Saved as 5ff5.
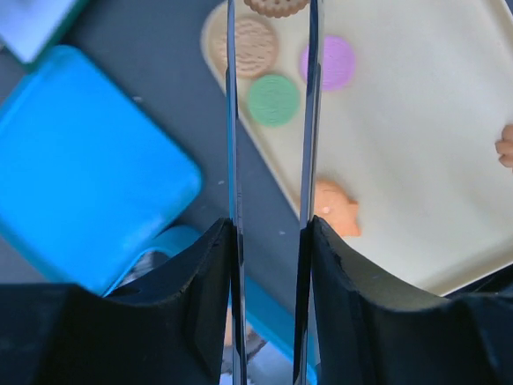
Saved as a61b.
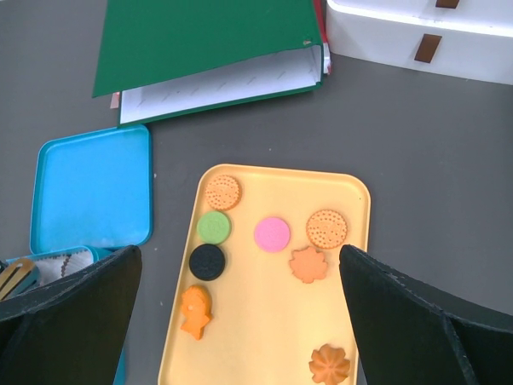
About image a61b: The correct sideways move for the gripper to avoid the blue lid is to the right.
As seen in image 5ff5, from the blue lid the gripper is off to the right.
